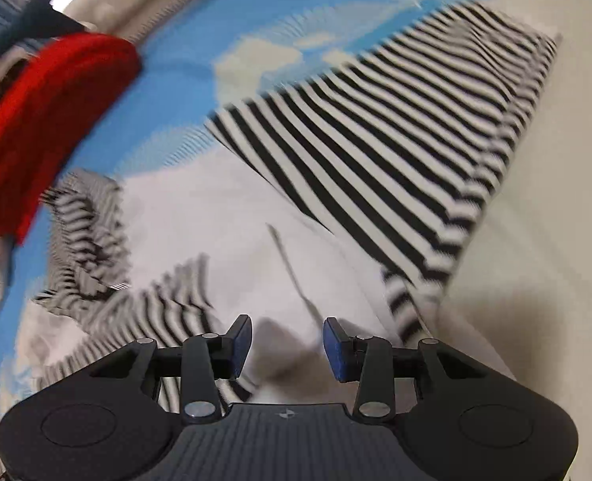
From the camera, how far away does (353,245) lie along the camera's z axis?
7.82 inches

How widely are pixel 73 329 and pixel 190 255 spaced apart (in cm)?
21.4

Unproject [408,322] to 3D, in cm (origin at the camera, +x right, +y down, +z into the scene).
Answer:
(6.7, 4.8, 16.3)

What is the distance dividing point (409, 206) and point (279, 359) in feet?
0.441

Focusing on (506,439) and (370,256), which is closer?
(506,439)

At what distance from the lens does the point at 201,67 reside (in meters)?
0.404

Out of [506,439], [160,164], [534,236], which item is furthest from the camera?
[160,164]

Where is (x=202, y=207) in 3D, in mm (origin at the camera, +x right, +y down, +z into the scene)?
(-88, -31, 267)

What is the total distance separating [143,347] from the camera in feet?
0.261

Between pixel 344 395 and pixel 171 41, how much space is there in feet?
2.460

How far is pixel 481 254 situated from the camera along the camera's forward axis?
0.529ft

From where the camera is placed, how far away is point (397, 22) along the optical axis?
0.273m

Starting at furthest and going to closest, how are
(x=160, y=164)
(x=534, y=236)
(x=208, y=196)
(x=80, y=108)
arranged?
(x=80, y=108) > (x=160, y=164) > (x=208, y=196) > (x=534, y=236)

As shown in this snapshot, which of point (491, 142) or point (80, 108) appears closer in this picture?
point (491, 142)

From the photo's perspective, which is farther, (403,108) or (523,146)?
(403,108)

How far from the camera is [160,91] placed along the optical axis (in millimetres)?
438

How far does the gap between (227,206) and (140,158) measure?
21.7 centimetres

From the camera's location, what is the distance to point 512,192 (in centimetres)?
16.4

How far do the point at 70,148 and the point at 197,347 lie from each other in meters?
0.714

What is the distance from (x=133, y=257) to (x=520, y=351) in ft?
1.135

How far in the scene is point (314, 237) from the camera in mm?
213

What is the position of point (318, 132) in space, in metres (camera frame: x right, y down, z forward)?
(0.020, -0.093, 0.243)

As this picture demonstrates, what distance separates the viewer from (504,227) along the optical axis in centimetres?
16.0
